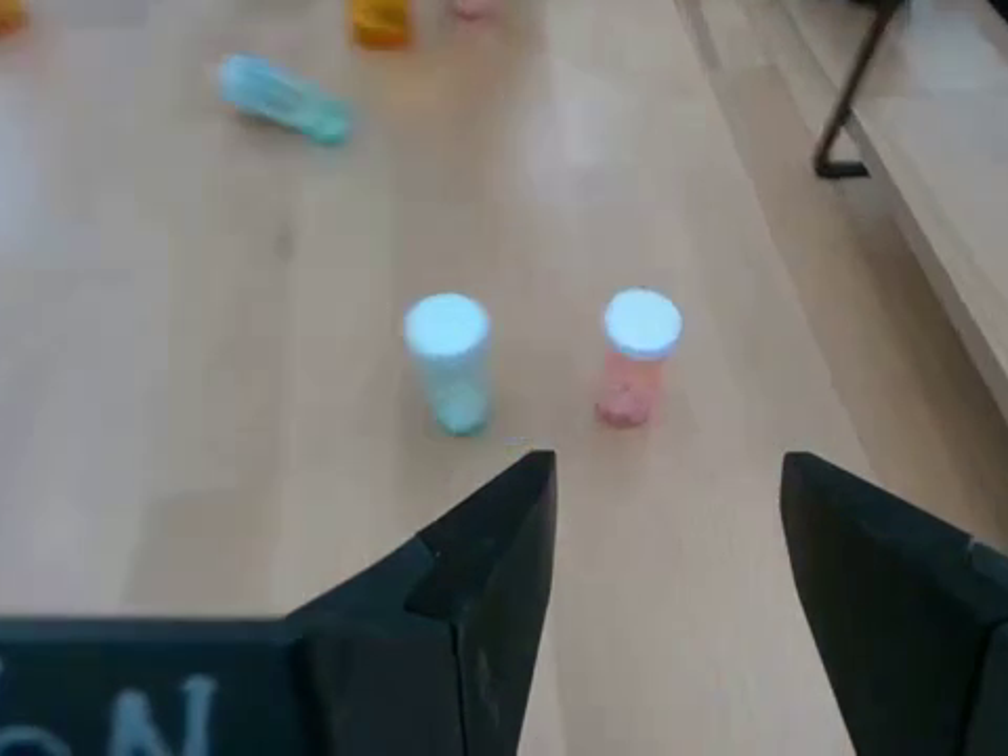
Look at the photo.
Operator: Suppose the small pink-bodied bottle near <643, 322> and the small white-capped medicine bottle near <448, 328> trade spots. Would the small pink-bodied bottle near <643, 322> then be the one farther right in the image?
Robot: no
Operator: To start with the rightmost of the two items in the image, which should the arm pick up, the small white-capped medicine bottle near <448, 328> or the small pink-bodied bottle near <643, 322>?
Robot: the small pink-bodied bottle
